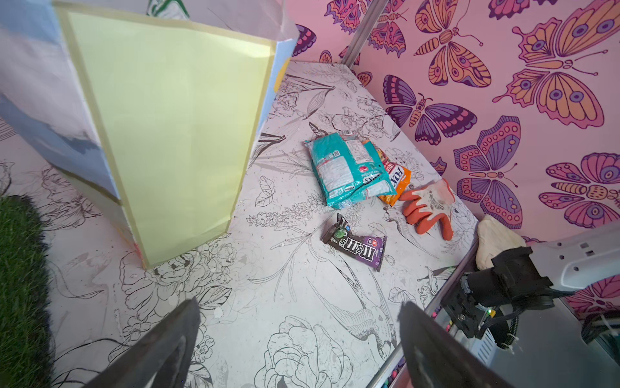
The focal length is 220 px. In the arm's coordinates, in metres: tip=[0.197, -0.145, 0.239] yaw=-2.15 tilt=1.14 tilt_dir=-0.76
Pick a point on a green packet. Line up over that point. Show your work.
Green packet: at (347, 166)
Where the gripper would land: (227, 347)
Error right in the picture ~ 0.179 m
Error up in the picture ~ 0.283 m
Picture right, in the arm's axes = (cos(yaw), sin(yaw)) = (cos(-2.15), sin(-2.15)) = (-0.547, -0.837)
Picture up, in the arm's axes = (-sin(yaw), cos(yaw)) = (0.837, -0.547)
Move = error right * picture right + error up * picture up = 0.179 * (-0.547, -0.837) + 0.283 * (0.837, -0.547) = (0.139, -0.305) m
New position = tip + move = (0.197, -0.145) + (0.139, -0.305) = (0.336, -0.450) m
Length of the move = sqrt(0.139**2 + (-0.305)**2) = 0.335 m
Already lined up (within 0.02 m)? 0.335 >= 0.02, so no
